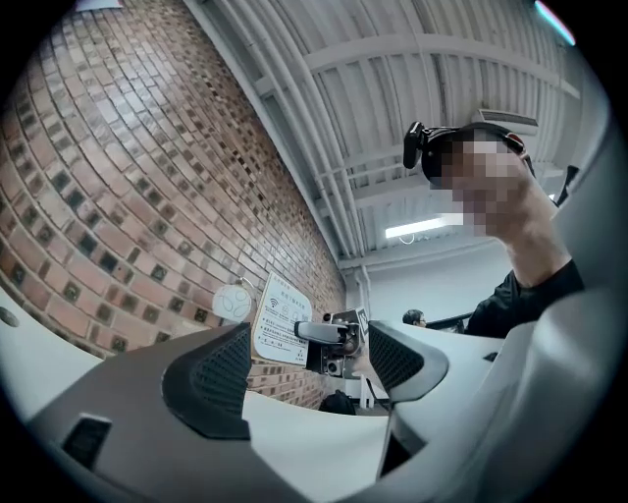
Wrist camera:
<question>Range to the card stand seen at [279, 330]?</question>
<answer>18.6 cm.</answer>
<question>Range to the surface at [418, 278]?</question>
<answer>277.7 cm.</answer>
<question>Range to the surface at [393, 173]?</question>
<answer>187.2 cm.</answer>
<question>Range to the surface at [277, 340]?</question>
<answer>17.7 cm.</answer>
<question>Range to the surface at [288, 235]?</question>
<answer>118.5 cm.</answer>
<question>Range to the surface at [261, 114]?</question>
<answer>101.6 cm.</answer>
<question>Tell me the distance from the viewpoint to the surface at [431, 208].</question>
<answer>220.2 cm, roughly.</answer>
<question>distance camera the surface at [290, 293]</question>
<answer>23.0 cm.</answer>
